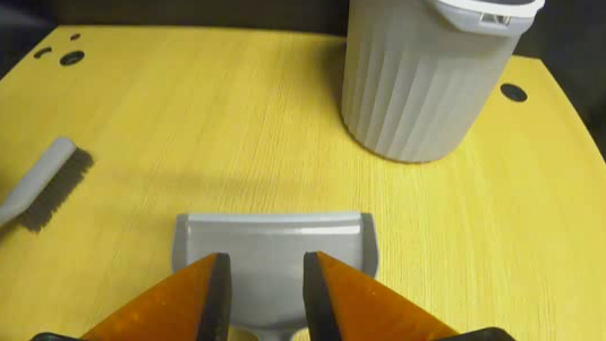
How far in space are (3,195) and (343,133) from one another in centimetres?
47.4

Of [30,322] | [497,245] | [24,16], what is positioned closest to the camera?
[30,322]

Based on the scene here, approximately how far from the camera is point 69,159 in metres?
0.409

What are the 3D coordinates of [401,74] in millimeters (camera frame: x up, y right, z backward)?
(103, 99, -334)

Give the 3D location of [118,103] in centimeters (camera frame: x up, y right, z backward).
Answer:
(10.6, -27.7, -48.4)

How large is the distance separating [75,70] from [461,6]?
613 mm

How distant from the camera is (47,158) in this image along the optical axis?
1.101ft

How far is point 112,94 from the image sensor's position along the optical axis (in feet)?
1.627

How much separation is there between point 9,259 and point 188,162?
269mm

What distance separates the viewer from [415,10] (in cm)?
26.9

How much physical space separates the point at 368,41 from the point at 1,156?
20.78 inches

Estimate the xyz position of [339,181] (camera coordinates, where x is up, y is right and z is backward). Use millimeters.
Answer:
(-16, 43, -430)

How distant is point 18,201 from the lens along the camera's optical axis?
0.298m

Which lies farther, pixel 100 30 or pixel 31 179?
pixel 100 30

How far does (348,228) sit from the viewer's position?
379mm

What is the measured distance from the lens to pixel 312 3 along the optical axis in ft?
1.791

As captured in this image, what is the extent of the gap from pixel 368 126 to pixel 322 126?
8.5 centimetres

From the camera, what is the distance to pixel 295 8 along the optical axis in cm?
55.9

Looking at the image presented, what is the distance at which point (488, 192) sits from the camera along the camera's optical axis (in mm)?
429

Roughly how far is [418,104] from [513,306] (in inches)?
11.07

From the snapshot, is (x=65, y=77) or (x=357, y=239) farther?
(x=65, y=77)

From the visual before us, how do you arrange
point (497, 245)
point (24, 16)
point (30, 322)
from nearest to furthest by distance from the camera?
1. point (30, 322)
2. point (497, 245)
3. point (24, 16)
